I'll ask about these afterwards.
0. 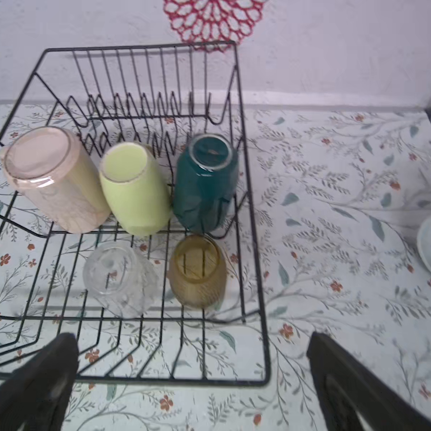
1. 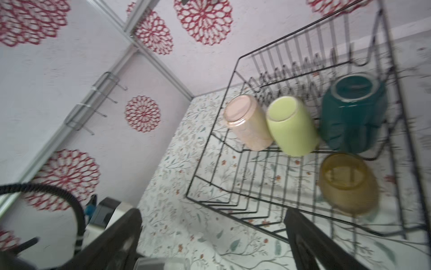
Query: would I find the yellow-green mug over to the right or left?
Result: right
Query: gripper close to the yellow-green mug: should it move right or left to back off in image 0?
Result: right
